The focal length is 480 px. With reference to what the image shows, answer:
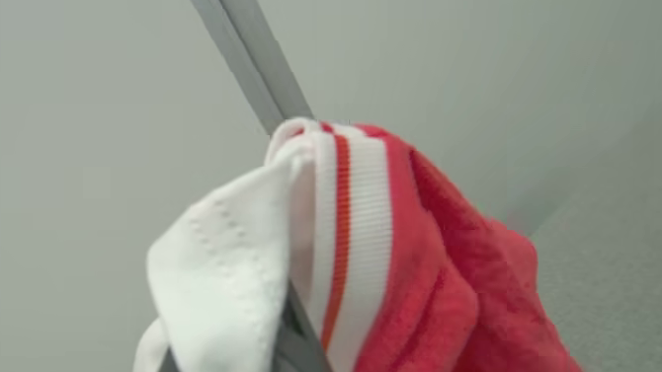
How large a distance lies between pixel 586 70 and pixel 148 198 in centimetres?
75.6

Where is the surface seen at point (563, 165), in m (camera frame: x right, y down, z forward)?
(0.400, -0.033, 0.921)

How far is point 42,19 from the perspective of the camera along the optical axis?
443mm

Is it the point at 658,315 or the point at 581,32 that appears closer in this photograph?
the point at 658,315

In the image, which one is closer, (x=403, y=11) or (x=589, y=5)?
(x=403, y=11)

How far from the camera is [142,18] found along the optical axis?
0.495 m

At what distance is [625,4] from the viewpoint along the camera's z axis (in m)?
0.919

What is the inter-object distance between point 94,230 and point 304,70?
0.316m

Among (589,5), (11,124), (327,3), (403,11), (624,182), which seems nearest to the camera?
(11,124)

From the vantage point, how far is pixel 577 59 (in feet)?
2.894

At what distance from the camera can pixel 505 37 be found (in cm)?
78.6

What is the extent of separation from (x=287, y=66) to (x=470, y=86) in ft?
0.996

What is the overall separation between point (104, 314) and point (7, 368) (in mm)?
116

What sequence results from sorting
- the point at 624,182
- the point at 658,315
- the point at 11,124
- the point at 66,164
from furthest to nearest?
the point at 624,182
the point at 66,164
the point at 11,124
the point at 658,315

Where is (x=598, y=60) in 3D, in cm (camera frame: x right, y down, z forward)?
(44.5, -20.9, 91.1)

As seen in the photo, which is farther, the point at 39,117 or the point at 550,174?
the point at 550,174

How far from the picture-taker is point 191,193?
1.806ft

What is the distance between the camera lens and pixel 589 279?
452 millimetres

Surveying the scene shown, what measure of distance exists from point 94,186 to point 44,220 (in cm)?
6.1

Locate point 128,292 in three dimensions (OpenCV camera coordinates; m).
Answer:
(-0.233, 0.123, 0.528)

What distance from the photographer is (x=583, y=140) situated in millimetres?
935

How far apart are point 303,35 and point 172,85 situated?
0.581 feet

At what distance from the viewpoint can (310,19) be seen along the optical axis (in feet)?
1.995
